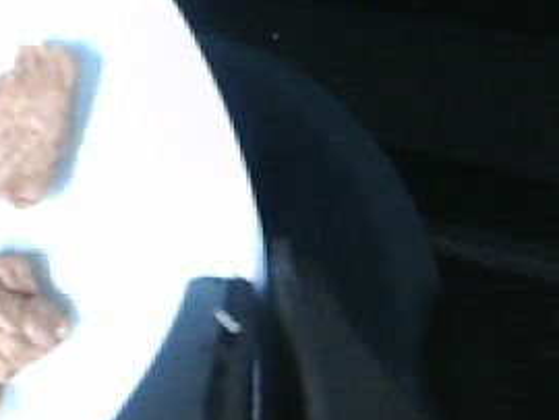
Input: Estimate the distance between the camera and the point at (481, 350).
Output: 7.4 in.
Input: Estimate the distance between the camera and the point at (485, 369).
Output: 7.4 in.
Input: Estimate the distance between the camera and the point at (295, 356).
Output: 3.7 in.
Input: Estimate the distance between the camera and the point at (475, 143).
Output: 7.6 in.
